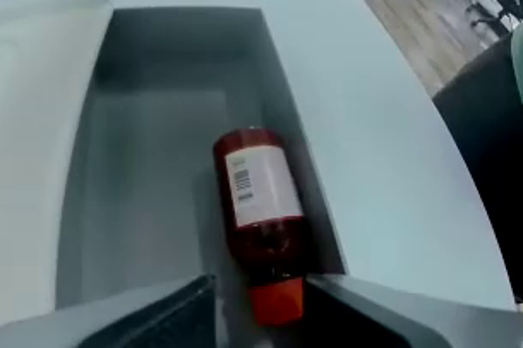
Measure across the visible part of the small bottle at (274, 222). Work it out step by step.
True span: about 4.2 cm
Endpoints: (226, 237), (301, 214)
Span in pixels = sqrt((301 - 226)^2 + (237 - 214)^2) = 78 px
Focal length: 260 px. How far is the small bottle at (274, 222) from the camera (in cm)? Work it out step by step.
Depth = focal length * true span / span in pixels = 260 * 4.2 / 78 = 14.0 cm
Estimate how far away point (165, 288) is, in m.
0.093
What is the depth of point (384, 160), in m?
0.209
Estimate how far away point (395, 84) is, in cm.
26.0
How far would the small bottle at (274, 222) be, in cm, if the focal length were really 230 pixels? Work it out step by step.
Depth = focal length * true span / span in pixels = 230 * 4.2 / 78 = 12.4 cm
